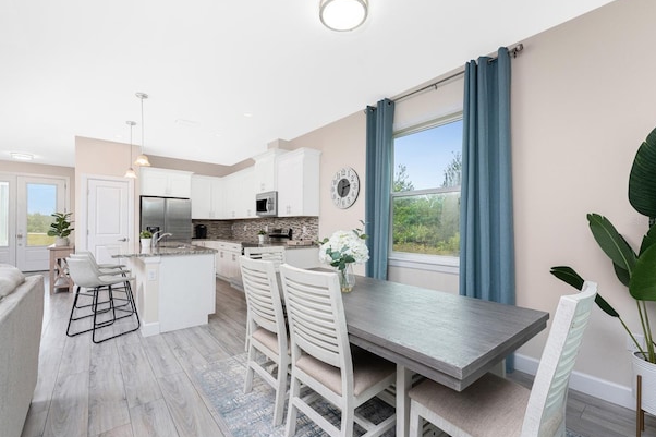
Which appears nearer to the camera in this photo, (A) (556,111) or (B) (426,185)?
(A) (556,111)

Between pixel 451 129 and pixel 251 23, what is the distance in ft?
7.20

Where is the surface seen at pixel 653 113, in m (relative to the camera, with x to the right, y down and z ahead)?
(2.12, -0.68, 1.93)

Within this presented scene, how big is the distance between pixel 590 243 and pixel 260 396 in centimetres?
264

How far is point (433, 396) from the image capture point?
127cm

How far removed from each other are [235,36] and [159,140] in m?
3.58

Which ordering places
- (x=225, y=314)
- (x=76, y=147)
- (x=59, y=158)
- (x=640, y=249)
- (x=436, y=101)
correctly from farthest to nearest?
(x=59, y=158) → (x=76, y=147) → (x=225, y=314) → (x=436, y=101) → (x=640, y=249)

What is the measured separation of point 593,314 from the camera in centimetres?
216

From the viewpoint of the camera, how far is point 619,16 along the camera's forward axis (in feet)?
6.77

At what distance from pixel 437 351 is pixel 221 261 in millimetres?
5607

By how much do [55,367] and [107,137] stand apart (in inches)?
159

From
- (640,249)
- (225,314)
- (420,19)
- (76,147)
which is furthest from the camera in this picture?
(76,147)

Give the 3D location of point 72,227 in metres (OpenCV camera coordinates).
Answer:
(-6.41, 0.22, 7.12)

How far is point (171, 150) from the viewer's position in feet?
19.4

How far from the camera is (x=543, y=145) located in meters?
2.40

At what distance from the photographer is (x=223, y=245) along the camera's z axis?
591cm

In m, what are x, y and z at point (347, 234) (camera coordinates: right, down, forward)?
(0.13, 0.12, 2.03)

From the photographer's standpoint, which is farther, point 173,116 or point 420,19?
point 173,116

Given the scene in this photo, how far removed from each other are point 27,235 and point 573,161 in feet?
34.1

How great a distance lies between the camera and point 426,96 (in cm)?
326

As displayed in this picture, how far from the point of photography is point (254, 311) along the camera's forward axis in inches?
78.6

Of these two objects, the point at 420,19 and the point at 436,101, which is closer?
the point at 420,19

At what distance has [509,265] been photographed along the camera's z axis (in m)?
2.46
